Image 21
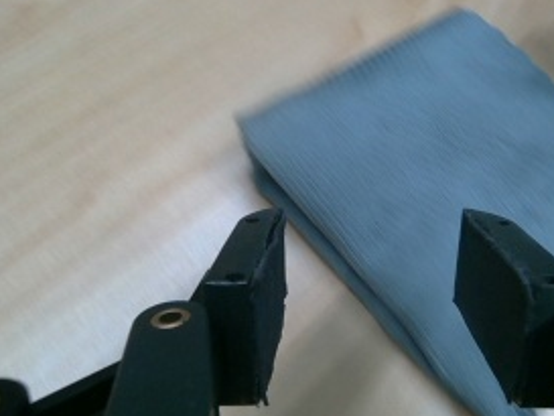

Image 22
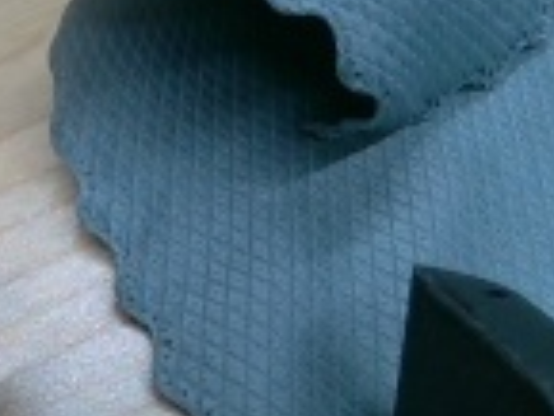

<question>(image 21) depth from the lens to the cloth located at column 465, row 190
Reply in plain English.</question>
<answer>That's 15.0cm.</answer>
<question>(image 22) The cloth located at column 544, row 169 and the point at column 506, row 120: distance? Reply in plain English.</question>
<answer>1.0cm or so.</answer>
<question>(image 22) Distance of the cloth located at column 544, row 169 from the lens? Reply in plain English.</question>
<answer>That's 13.9cm.</answer>
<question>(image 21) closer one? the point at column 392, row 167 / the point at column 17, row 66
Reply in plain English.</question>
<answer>Going with the point at column 392, row 167.</answer>
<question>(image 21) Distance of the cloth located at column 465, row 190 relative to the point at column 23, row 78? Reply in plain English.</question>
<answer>I'd say 16.9cm.</answer>
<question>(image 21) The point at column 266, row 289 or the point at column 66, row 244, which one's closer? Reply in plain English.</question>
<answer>I'd say the point at column 266, row 289.</answer>
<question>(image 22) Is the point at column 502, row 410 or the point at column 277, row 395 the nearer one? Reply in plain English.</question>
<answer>That's the point at column 502, row 410.</answer>
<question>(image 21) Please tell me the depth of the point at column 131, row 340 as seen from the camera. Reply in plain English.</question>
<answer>6.6cm.</answer>
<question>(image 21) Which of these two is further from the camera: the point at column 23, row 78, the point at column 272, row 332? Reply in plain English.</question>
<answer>The point at column 23, row 78 is deeper.</answer>
